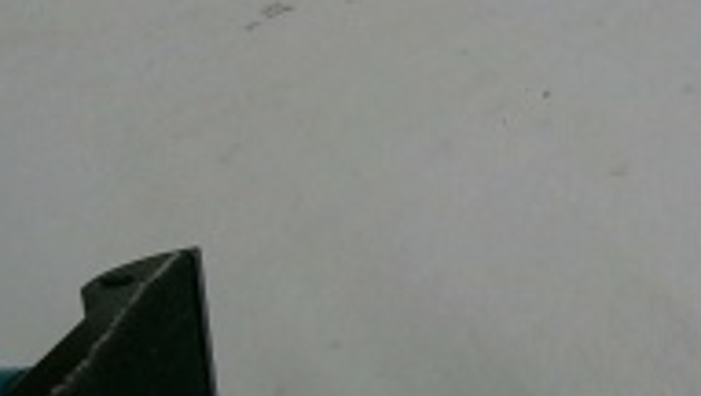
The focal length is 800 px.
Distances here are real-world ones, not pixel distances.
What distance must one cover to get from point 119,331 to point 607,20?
187 mm

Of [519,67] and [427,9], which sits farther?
[427,9]

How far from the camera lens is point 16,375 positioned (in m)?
0.078

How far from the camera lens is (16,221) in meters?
0.190

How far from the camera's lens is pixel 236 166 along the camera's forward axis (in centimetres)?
19.7

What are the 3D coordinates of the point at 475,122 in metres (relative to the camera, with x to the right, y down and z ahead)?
(0.032, -0.019, 0.201)

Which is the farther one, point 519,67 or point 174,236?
point 519,67

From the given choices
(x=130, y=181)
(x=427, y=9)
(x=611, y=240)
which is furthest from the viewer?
(x=427, y=9)

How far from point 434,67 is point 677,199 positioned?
0.074 metres

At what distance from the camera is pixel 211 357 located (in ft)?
0.336

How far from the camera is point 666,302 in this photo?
0.524 feet

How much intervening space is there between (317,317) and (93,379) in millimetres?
93

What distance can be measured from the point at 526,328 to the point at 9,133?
5.39 inches

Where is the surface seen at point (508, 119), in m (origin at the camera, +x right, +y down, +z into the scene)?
(0.040, -0.020, 0.201)

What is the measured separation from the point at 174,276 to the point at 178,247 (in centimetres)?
8.8

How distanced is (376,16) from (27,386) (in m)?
0.181

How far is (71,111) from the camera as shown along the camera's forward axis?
21.4 cm

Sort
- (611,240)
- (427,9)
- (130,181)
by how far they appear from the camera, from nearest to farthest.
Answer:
(611,240)
(130,181)
(427,9)

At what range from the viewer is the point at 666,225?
0.571ft

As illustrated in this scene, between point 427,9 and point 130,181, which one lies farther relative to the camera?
point 427,9

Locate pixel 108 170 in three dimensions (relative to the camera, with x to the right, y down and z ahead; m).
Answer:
(-0.057, -0.006, 0.199)

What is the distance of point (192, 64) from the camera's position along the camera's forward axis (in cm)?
22.4

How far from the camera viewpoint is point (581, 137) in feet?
0.639
